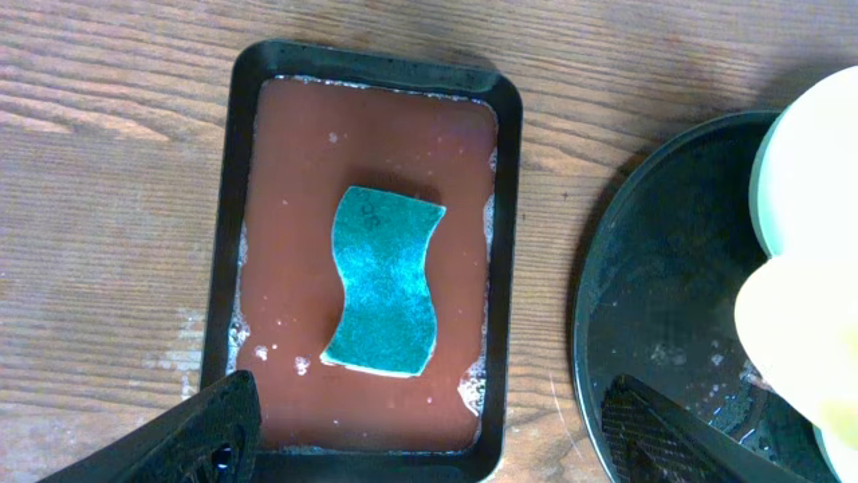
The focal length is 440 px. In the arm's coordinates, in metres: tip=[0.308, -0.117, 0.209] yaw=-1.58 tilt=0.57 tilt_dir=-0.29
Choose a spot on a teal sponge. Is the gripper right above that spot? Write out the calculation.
Teal sponge: at (386, 281)
Going straight down, the gripper lands at: (377, 319)
Gap right in the picture ≈ 0.006 m
Gap up in the picture ≈ 0.025 m
Picture right, in the arm's axes = (cos(yaw), sin(yaw)) = (cos(-1.58), sin(-1.58)) = (-0.009, -1.000)
Picture up, in the arm's axes = (-sin(yaw), cos(yaw)) = (1.000, -0.009)
Move = gap right × picture right + gap up × picture up = 0.006 × (-0.009, -1.000) + 0.025 × (1.000, -0.009) = (0.025, -0.006) m
Target = tip + move = (0.308, -0.117) + (0.025, -0.006) = (0.333, -0.123) m
Length of the move = √(0.025² + (-0.006)²) = 0.026 m
Lined up (within 0.02 m)? 0.026 ≥ 0.02, so no
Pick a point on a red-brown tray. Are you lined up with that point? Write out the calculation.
Red-brown tray: at (280, 175)
Going straight down, the gripper lands at: (377, 319)
Gap right in the picture ≈ -0.067 m
Gap up in the picture ≈ 0.096 m
Picture right, in the arm's axes = (cos(yaw), sin(yaw)) = (cos(-1.58), sin(-1.58)) = (-0.009, -1.000)
Picture up, in the arm's axes = (-sin(yaw), cos(yaw)) = (1.000, -0.009)
Move = gap right × picture right + gap up × picture up = -0.067 × (-0.009, -1.000) + 0.096 × (1.000, -0.009) = (0.097, 0.066) m
Target = tip + move = (0.308, -0.117) + (0.097, 0.066) = (0.405, -0.051) m
Length of the move = √(0.097² + 0.066²) = 0.117 m
Lined up (within 0.02 m)? 0.117 ≥ 0.02, so no
